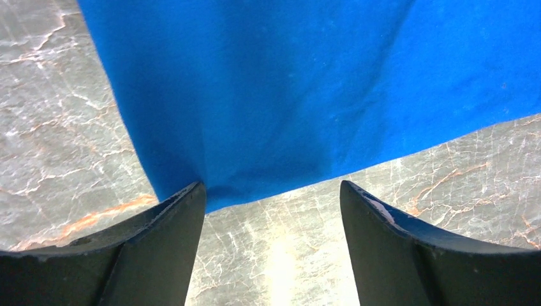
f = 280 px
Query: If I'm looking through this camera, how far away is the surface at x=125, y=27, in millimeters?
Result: About 116 mm
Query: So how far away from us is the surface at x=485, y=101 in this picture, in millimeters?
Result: About 175 mm
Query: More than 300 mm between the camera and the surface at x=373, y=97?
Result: No
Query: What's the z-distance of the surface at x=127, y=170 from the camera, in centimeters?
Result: About 14.9 cm
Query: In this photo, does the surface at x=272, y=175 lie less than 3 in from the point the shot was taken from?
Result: No
